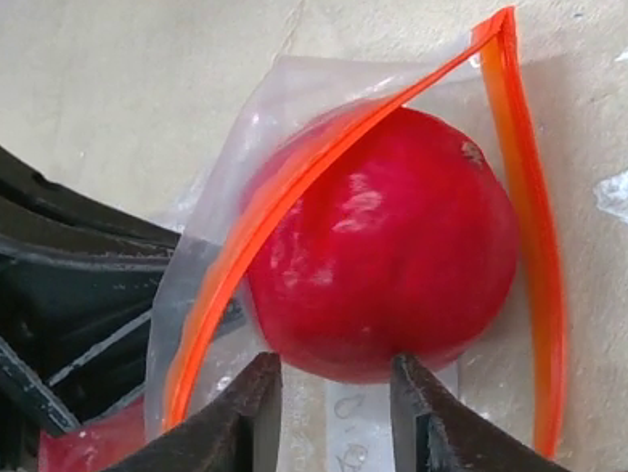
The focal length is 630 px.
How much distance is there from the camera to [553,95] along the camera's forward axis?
0.595 ft

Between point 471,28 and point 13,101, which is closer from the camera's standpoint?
point 471,28

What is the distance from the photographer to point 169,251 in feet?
0.633

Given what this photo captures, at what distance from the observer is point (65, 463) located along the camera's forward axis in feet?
0.626

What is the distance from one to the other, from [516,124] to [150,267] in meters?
0.111

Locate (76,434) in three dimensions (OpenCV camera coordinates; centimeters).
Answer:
(-7.4, 6.2, 19.4)

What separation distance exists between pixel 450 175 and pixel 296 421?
0.394ft

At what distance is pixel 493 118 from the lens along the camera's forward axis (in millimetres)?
182

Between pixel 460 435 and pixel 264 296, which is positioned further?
pixel 264 296

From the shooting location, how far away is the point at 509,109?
178mm

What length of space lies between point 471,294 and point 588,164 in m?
0.056

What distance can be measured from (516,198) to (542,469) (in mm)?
110

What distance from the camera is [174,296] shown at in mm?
188

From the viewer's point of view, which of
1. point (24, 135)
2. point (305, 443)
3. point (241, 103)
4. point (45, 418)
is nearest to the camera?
point (45, 418)

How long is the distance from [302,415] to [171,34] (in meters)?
0.187

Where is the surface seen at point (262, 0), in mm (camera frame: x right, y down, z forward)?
(-21, -95, 267)

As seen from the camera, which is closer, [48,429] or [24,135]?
[48,429]

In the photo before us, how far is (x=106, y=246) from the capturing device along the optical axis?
0.585ft

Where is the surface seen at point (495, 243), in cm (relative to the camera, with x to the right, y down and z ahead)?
(4.3, 0.2, 14.9)

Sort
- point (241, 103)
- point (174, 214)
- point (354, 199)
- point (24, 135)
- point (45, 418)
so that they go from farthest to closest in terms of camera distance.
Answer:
point (24, 135), point (174, 214), point (241, 103), point (45, 418), point (354, 199)

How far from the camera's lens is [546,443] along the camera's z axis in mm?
165

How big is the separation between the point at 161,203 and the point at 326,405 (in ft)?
0.425

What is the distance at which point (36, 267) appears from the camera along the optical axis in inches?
6.68
